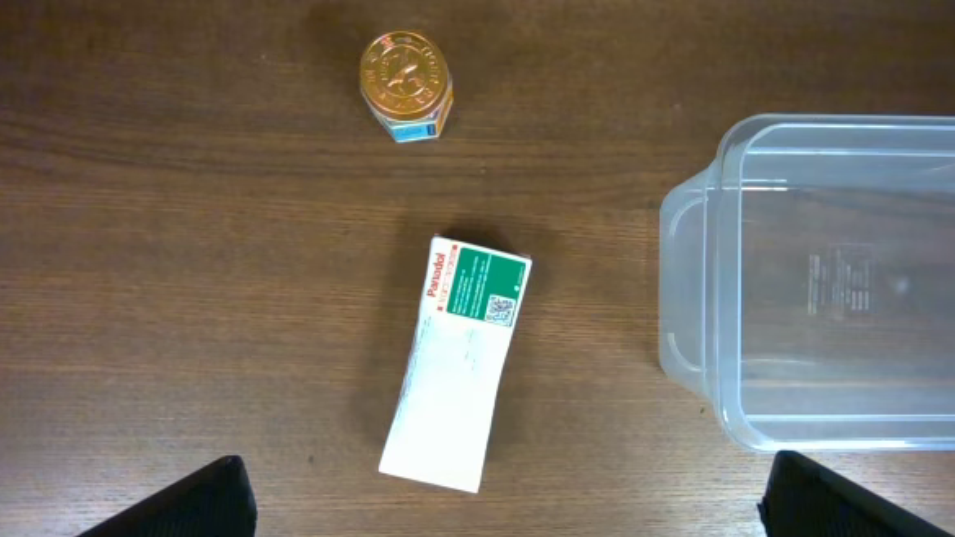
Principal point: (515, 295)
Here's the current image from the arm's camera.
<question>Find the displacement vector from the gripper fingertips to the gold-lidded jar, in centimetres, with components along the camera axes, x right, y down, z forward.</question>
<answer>[-4.9, -13.3, 14.4]</answer>
